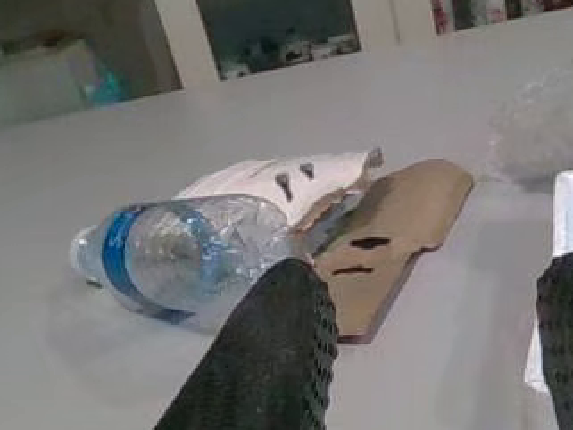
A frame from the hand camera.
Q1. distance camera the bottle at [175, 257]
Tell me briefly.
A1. Depth: 32.5 centimetres.

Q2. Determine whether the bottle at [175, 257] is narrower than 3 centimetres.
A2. Nope

